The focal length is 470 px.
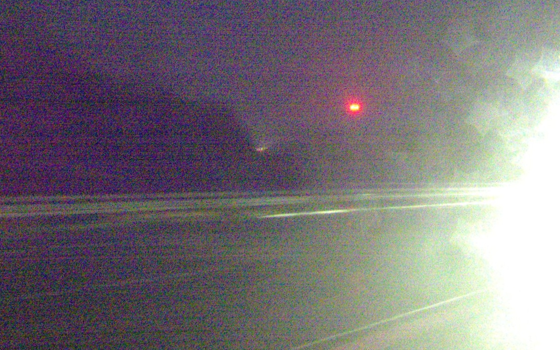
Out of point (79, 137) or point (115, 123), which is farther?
point (115, 123)

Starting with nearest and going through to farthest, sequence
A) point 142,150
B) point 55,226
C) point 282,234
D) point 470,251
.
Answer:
point 470,251
point 282,234
point 55,226
point 142,150

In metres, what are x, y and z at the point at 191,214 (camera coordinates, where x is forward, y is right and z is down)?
(15.71, -2.90, 1.25)

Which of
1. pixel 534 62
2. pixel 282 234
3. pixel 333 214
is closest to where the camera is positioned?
pixel 534 62

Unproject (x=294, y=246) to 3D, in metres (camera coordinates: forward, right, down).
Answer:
(9.83, 0.31, 1.44)

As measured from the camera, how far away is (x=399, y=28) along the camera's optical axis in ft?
4.00

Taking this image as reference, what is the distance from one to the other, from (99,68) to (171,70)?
3226mm

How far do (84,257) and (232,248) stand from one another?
105 inches

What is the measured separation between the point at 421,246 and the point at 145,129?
1750 cm

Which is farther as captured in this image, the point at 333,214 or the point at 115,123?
the point at 115,123

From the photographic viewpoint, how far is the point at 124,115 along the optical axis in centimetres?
2291

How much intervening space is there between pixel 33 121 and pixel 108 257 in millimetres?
12968

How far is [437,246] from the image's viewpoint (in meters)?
9.93

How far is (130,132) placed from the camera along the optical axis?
830 inches

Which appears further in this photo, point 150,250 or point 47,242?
point 47,242

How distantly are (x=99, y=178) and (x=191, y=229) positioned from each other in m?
9.96

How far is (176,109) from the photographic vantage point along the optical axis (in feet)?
82.3

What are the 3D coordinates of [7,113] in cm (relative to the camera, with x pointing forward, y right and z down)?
(2004, -1111, -244)

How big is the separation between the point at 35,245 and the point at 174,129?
47.1 ft

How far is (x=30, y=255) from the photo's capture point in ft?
28.9

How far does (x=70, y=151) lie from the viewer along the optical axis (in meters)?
19.6

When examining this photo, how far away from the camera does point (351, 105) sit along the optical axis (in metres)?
1.12

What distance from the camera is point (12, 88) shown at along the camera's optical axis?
19.7 meters
